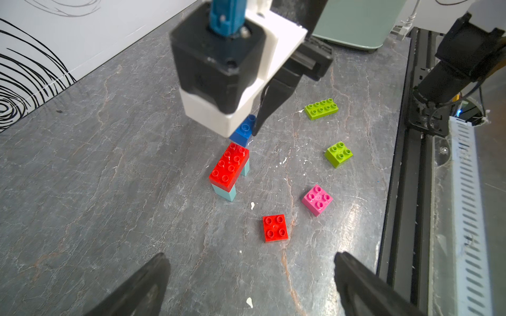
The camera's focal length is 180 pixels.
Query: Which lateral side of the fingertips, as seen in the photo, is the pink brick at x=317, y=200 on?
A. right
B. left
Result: A.
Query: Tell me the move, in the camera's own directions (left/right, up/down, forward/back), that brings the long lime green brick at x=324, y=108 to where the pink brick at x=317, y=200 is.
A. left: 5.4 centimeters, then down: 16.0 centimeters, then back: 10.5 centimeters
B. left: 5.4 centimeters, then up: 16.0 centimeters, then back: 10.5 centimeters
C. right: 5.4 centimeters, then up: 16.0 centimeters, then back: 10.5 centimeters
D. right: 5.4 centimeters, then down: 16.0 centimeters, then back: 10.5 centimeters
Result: A.
